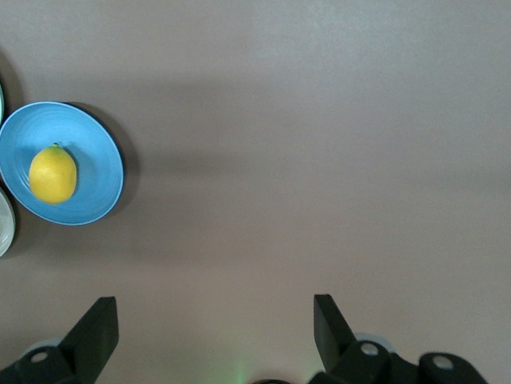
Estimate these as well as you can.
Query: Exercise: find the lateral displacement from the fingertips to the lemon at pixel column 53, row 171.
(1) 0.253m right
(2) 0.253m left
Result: (2) 0.253m left
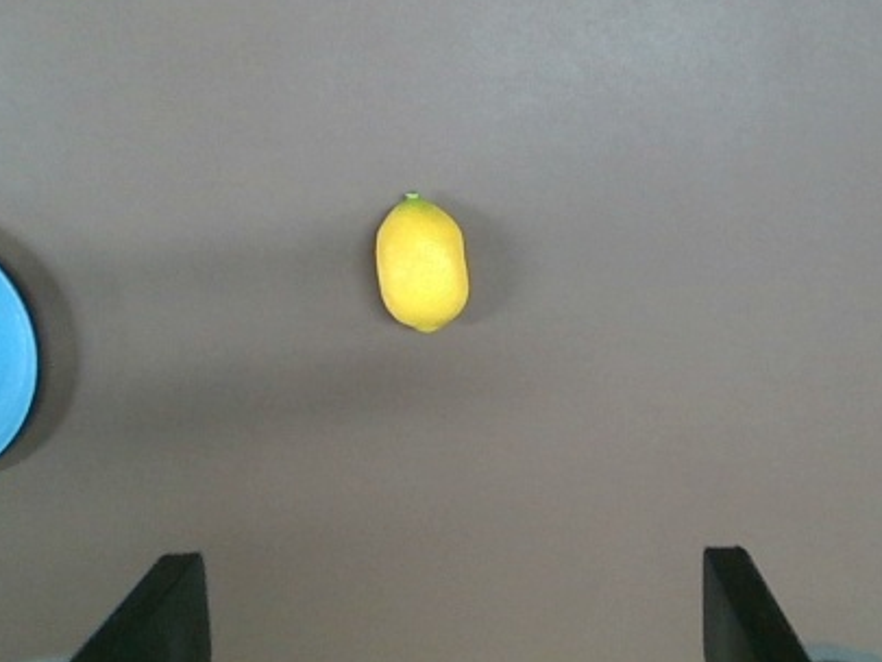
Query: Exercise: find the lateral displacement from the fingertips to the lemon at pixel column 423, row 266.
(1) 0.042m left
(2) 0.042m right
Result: (1) 0.042m left
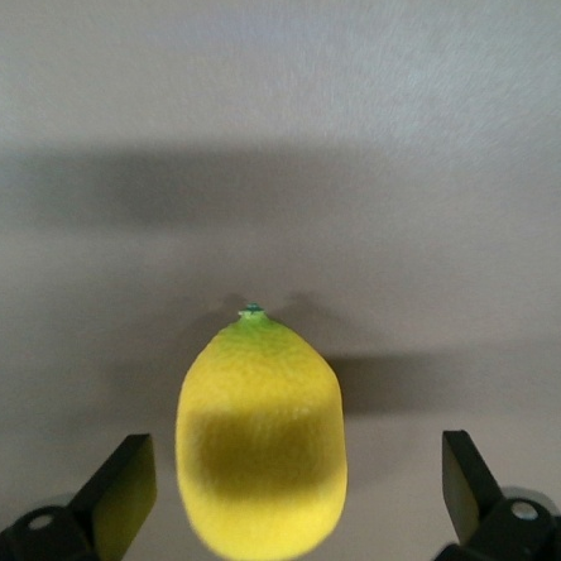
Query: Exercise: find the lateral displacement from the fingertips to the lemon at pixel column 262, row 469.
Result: 0.010m left
